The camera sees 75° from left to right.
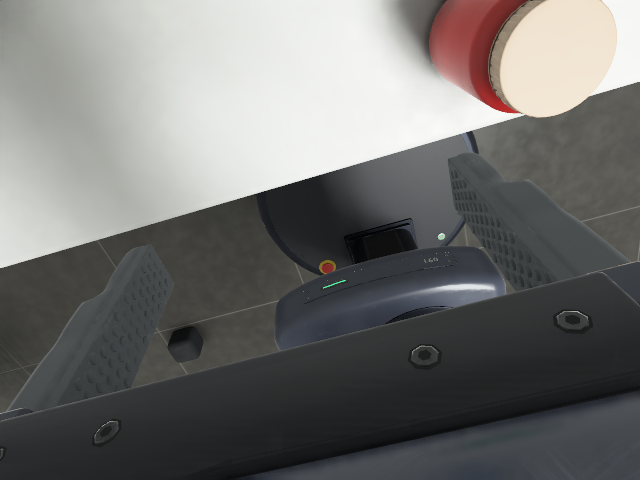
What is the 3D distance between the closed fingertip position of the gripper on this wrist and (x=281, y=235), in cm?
98.0

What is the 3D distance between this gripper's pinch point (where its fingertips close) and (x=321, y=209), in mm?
943

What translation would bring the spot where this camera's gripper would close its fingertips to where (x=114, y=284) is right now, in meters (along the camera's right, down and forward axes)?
(-0.060, 0.020, -0.020)

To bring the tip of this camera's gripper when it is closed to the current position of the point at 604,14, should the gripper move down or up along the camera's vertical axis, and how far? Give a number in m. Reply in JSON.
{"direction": "up", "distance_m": 0.114}

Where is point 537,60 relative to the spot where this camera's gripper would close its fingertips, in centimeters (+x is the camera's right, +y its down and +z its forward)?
(12.7, -9.4, 7.7)

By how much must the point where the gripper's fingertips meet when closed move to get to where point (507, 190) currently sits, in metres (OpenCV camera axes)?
(0.058, -0.008, -0.042)

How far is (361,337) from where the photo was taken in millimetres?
67

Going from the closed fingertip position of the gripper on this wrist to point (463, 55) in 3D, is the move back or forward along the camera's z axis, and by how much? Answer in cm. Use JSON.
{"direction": "forward", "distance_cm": 11.4}

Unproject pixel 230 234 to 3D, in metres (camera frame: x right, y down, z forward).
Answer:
(-0.301, -0.019, 1.415)

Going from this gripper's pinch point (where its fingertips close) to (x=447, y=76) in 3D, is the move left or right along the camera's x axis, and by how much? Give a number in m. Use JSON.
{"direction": "right", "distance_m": 0.106}

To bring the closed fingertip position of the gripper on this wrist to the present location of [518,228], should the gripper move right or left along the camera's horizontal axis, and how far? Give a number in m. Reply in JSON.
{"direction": "right", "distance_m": 0.054}

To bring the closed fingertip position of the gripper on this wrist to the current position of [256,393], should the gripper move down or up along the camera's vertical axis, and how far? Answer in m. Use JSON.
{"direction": "down", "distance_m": 0.029}

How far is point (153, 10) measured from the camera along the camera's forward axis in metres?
0.33

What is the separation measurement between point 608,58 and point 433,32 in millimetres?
134

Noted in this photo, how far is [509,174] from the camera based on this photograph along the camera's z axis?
1.35 meters

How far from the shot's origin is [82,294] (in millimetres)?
1515

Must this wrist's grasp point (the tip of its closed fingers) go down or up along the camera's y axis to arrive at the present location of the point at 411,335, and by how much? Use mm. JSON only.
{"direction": "down", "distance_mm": 20}

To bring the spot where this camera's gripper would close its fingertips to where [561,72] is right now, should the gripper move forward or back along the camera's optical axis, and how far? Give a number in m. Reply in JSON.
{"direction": "forward", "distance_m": 0.080}

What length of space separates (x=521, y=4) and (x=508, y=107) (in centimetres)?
5.8
